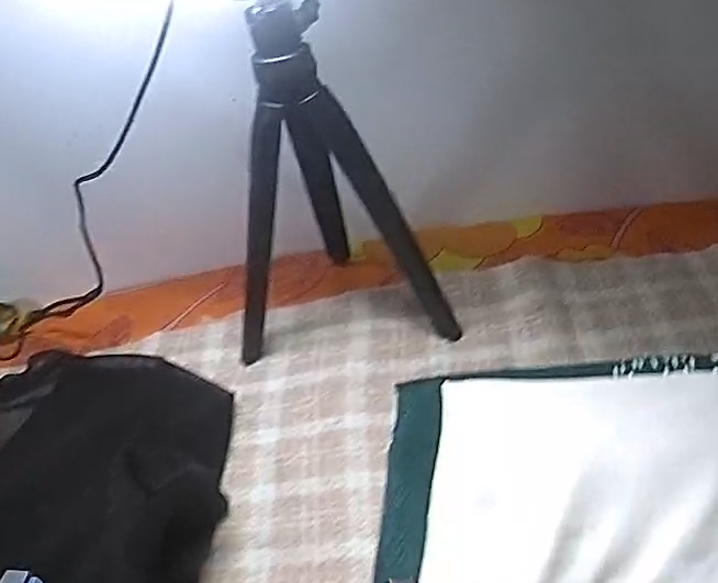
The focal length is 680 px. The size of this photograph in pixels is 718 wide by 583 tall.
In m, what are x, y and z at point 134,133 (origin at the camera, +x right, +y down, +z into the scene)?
(-0.140, -0.106, 0.416)

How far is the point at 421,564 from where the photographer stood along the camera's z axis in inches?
7.62

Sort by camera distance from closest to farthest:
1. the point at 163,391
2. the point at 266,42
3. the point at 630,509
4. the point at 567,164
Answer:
the point at 630,509 → the point at 266,42 → the point at 163,391 → the point at 567,164

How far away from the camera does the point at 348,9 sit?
0.38 metres

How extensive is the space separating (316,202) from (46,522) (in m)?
0.23

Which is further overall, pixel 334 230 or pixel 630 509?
pixel 334 230

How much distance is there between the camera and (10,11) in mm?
357

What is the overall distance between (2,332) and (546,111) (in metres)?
0.43

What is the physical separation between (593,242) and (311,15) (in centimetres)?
23.7

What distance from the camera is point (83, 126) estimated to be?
1.346 ft

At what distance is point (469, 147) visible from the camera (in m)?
0.43

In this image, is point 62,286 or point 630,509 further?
point 62,286

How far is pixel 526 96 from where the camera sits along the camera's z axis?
1.345 feet

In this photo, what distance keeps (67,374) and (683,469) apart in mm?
362

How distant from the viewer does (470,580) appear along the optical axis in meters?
0.18

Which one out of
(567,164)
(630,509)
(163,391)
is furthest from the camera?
(567,164)

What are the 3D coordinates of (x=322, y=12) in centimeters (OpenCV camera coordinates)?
(-1.4, -16.6, 38.0)

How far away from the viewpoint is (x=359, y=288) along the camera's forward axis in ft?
1.40

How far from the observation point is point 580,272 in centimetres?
40.4

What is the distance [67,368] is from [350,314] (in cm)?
18.8

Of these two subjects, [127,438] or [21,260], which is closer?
[127,438]

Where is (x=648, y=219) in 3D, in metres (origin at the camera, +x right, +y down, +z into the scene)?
(0.206, -0.056, 0.446)

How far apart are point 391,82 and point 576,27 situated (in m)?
0.12
